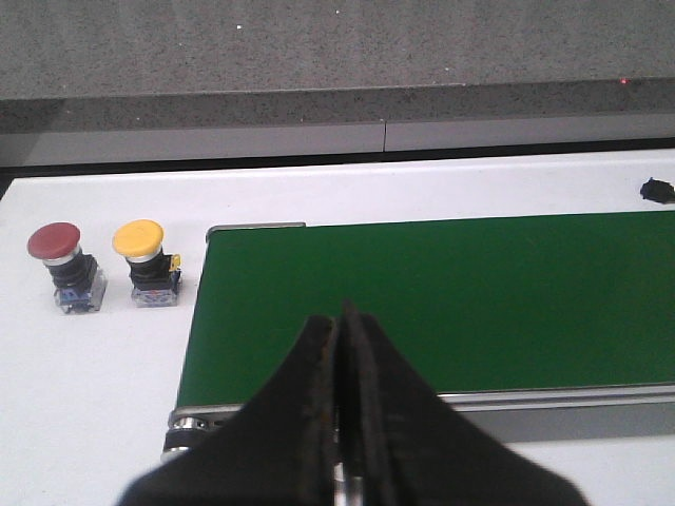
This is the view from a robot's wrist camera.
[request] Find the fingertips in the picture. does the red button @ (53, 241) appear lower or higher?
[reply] higher
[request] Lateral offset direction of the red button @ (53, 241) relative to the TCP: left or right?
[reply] left
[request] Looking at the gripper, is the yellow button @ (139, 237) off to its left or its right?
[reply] left
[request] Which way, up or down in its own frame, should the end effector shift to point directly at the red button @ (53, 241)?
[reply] down
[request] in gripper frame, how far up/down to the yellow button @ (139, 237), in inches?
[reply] 2.9 in down
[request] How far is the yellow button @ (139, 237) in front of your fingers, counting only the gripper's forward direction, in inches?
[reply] 11.0 in
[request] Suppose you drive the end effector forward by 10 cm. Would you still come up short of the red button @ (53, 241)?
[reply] yes
